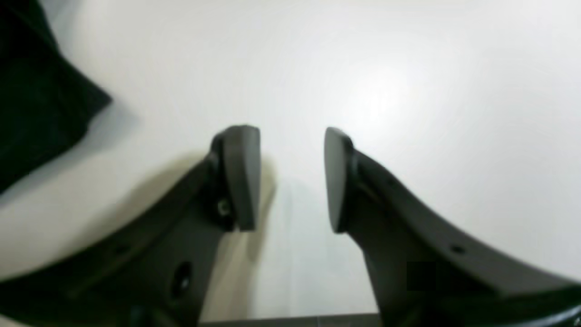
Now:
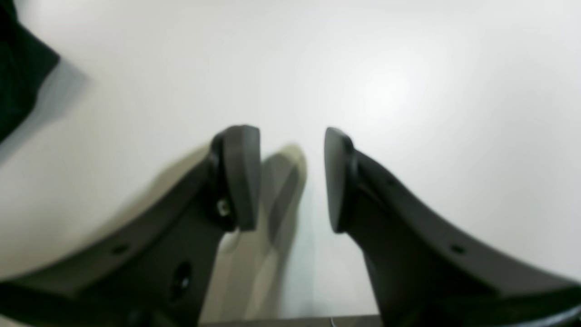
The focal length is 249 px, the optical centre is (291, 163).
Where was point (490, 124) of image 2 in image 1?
[453, 144]
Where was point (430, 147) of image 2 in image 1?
[402, 164]
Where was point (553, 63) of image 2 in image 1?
[507, 93]
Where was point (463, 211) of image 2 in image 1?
hidden
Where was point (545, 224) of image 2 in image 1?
[504, 232]
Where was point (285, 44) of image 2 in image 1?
[277, 74]
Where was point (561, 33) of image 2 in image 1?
[513, 67]
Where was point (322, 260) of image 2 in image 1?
[307, 263]
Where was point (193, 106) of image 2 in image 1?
[196, 127]
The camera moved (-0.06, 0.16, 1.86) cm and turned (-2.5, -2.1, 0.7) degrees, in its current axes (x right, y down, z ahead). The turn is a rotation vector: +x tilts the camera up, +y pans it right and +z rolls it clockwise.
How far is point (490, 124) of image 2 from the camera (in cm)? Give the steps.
Match in image 1: (453, 144)
Lens distortion: small
Corrected for the turn = (453, 144) rotated by (2.5, 2.1, -0.7) degrees = (467, 130)
Parallax in x = 467 − 490 = -23 px
Pixels from centre = 467 − 291 = 176 px
Depth = (focal length × move right − pixels from centre × move ahead) / parallax = (249 × (-0.06) − 176 × 1.86) / (-23) = (-14.94 − 327.36) / (-23) = -342.3 / (-23) = 14.9 cm
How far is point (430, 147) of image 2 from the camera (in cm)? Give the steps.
Match in image 1: (402, 164)
Lens distortion: small
Corrected for the turn = (402, 164) rotated by (2.5, 2.1, -0.7) degrees = (413, 152)
Parallax in x = 413 − 430 = -17 px
Pixels from centre = 413 − 291 = 122 px
Depth = (focal length × move right − pixels from centre × move ahead) / parallax = (249 × (-0.06) − 122 × 1.86) / (-17) = (-14.94 − 226.92) / (-17) = -241.86 / (-17) = 14.2 cm
